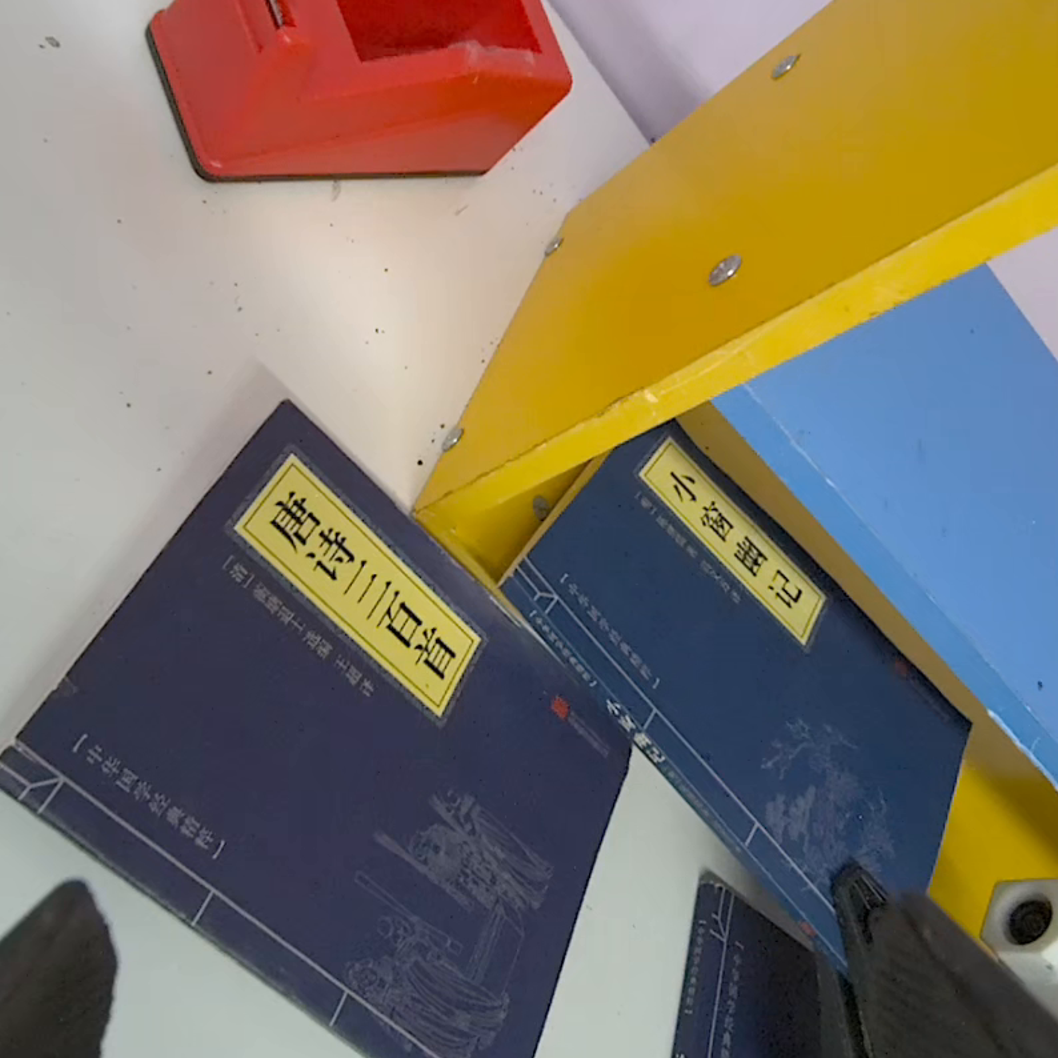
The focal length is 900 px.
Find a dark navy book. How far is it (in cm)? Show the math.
Location: (309, 744)
Edges: (133, 589), (576, 913)
Size in the image = sqrt((576 - 133)**2 + (913 - 589)**2) = 549 px
Real size ~ 18.9 cm
Distance from the camera = focal length * real size / size in the image = 900 * 18.9 / 549 = 31.0 cm
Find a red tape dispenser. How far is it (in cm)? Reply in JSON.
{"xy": [336, 44], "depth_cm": 31.9}
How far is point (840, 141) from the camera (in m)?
0.27
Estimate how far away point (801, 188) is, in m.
0.27
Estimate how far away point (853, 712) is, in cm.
34.7
